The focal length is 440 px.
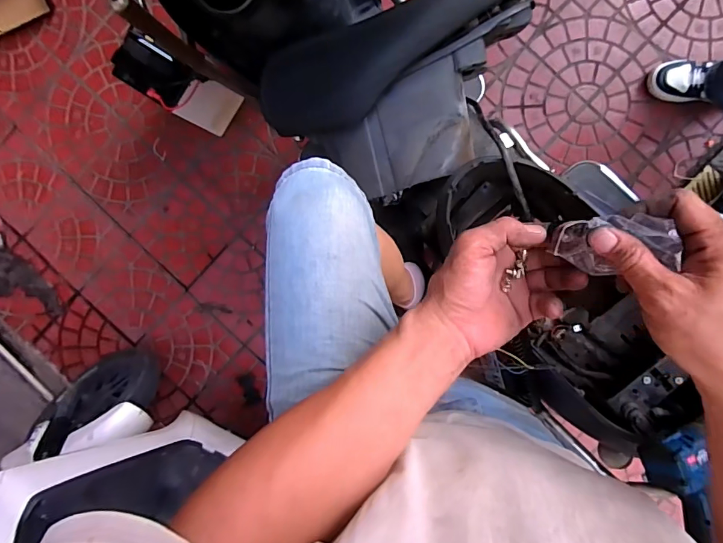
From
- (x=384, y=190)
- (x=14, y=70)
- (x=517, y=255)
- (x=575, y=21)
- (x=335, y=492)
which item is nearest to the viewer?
(x=335, y=492)

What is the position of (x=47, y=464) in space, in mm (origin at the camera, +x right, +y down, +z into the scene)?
(-615, 376, 923)

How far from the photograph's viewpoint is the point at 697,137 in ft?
3.90

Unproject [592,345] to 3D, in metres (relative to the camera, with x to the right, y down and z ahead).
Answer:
(0.364, 0.113, 0.676)

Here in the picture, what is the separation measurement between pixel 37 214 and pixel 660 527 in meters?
1.69

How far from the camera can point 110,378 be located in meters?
1.33

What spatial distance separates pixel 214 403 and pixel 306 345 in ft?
3.63

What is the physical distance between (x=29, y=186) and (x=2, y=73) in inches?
13.89

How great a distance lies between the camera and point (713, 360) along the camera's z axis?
270 millimetres

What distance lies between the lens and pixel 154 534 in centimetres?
28.0

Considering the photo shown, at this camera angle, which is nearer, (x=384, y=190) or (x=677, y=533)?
(x=677, y=533)

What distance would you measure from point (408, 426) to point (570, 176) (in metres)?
0.70

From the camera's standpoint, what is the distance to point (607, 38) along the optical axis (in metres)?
1.18

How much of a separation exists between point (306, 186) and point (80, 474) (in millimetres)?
858

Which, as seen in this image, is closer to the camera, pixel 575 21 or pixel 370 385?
pixel 370 385

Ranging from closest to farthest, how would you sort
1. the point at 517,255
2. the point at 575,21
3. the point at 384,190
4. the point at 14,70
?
1. the point at 517,255
2. the point at 384,190
3. the point at 575,21
4. the point at 14,70

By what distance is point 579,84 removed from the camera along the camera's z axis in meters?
1.20

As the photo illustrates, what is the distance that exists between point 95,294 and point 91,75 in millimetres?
682

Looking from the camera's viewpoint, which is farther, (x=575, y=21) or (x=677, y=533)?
(x=575, y=21)

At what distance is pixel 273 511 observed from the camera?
31.4 cm

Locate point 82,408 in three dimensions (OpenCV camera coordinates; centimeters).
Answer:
(-75.8, 36.7, 126.3)

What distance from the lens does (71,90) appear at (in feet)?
4.47

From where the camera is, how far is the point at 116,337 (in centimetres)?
143.8
